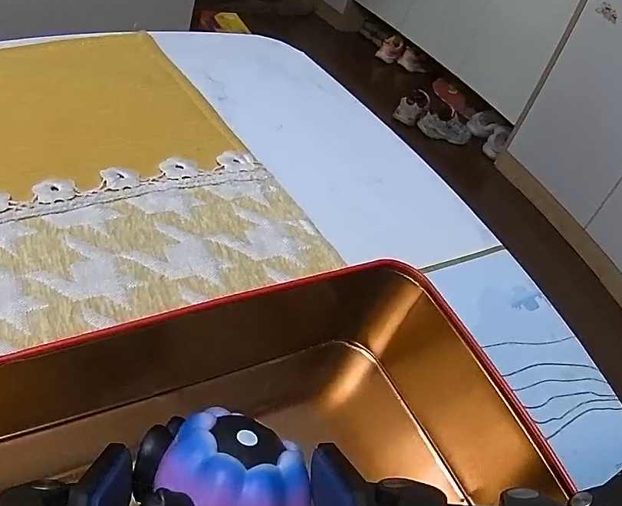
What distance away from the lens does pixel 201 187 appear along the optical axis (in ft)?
1.00

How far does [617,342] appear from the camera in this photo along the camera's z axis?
1593mm

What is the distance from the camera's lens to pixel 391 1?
2236mm

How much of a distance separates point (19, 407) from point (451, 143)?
2.04 m

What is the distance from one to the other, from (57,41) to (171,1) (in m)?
0.86

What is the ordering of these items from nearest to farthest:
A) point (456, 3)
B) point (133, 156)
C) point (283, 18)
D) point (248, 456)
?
point (248, 456), point (133, 156), point (456, 3), point (283, 18)

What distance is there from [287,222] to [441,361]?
0.415ft

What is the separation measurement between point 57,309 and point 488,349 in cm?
21.4

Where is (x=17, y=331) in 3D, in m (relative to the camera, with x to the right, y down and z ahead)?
(-0.118, 0.030, 0.209)

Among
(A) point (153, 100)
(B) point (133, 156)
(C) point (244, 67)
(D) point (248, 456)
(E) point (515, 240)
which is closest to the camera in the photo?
(D) point (248, 456)

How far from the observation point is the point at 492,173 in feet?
6.55

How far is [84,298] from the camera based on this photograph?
0.23m

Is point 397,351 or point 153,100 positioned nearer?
point 397,351

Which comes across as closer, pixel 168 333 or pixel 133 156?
pixel 168 333

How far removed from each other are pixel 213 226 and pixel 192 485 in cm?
17.0

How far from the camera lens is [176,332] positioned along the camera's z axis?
6.80 inches

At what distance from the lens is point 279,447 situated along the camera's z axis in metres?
0.15

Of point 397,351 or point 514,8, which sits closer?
point 397,351

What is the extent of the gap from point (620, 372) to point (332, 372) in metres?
1.59

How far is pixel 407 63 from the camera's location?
7.597 ft

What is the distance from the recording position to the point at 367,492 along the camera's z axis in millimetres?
111

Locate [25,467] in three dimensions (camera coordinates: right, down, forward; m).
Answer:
(-0.095, 0.071, 0.166)

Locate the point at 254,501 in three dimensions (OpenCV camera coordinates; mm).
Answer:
(-13, 61, 132)
